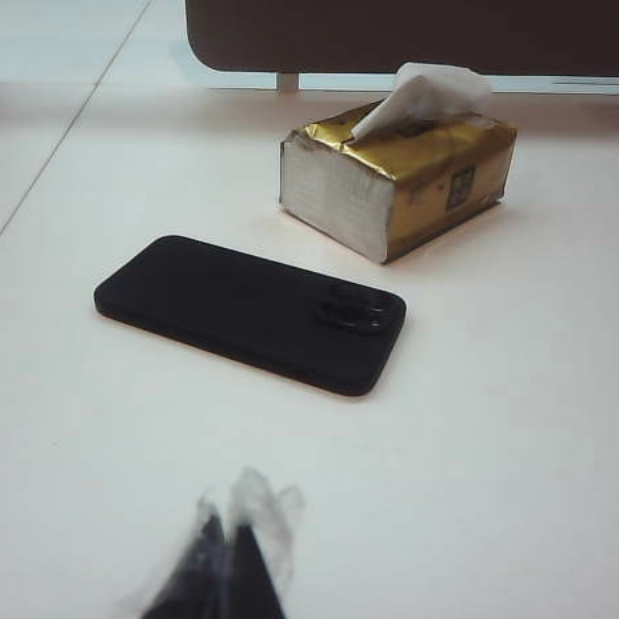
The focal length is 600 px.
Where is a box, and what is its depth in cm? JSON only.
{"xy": [384, 192], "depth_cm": 35.1}
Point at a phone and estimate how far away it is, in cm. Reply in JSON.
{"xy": [307, 326], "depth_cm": 31.2}
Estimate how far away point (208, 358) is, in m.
0.306
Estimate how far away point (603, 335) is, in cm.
32.8
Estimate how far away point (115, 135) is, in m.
0.535
